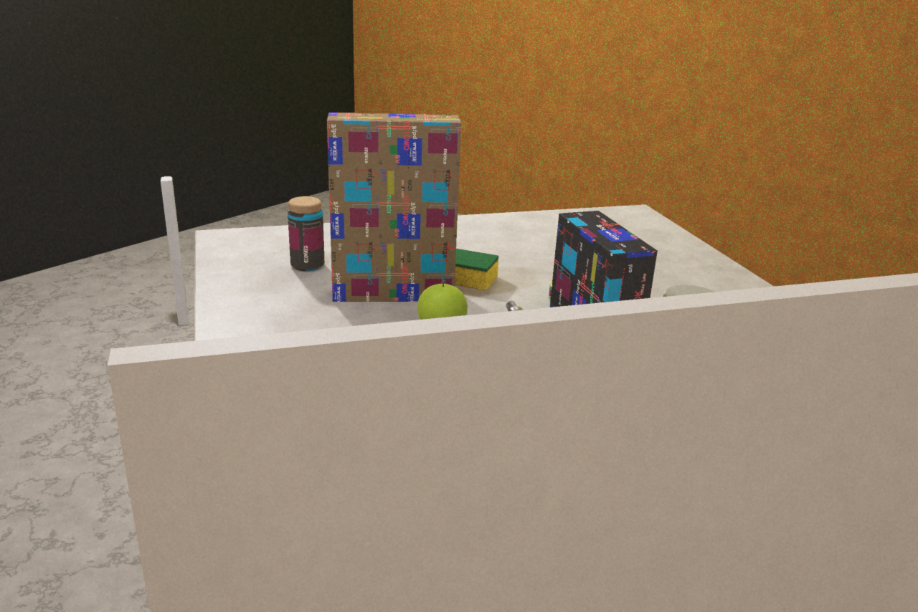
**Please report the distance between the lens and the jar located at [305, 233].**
Roughly 1.38 metres

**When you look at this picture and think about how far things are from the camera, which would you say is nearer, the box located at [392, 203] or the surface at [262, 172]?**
The box located at [392, 203]

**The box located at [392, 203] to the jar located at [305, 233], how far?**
Roughly 0.21 metres

